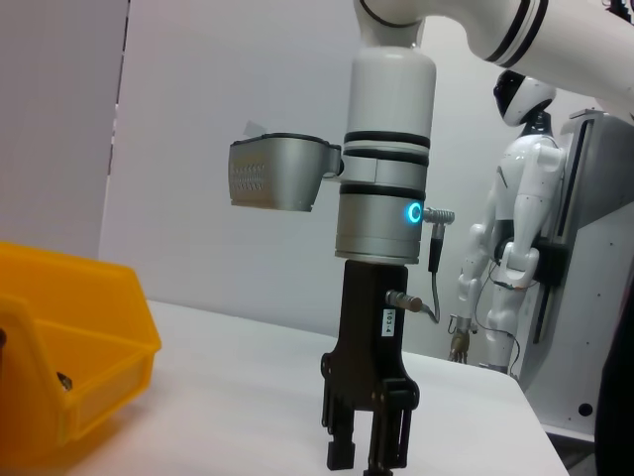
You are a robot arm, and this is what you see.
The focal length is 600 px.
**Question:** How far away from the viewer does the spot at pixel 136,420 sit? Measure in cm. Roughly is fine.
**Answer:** Roughly 50 centimeters from the viewpoint.

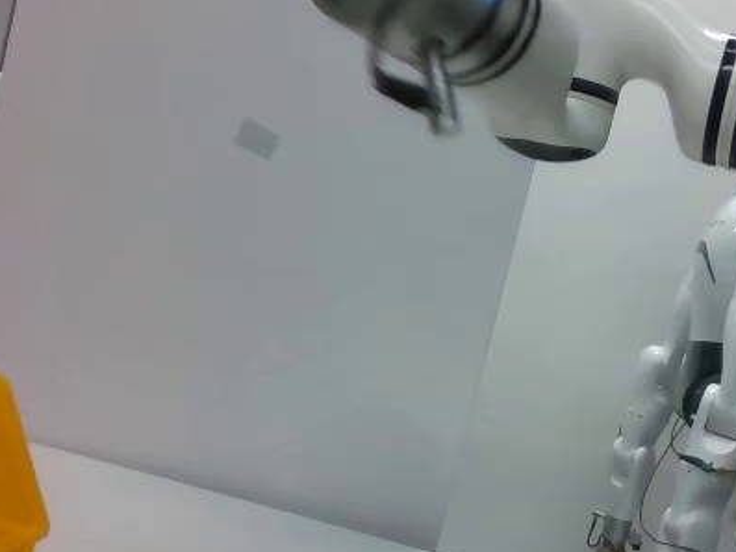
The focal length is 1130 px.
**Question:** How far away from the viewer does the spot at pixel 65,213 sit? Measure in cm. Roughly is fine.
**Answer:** Roughly 84 centimeters from the viewpoint.

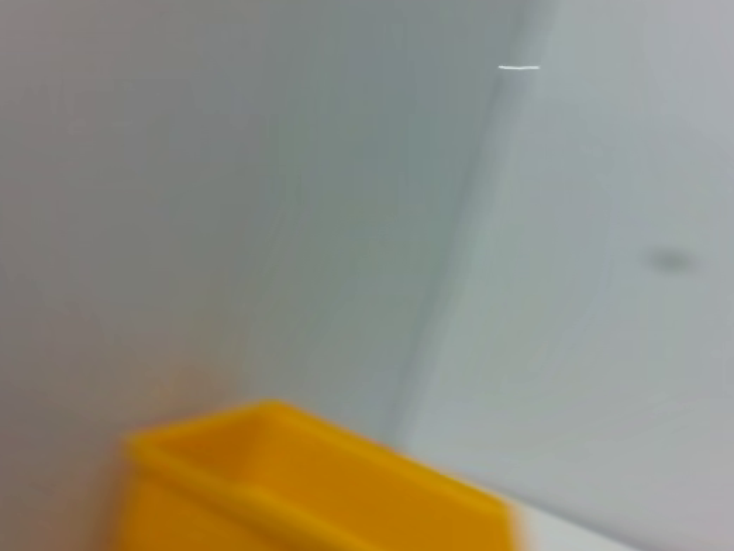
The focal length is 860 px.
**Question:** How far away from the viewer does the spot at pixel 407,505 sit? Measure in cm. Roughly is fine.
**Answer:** Roughly 52 centimeters from the viewpoint.

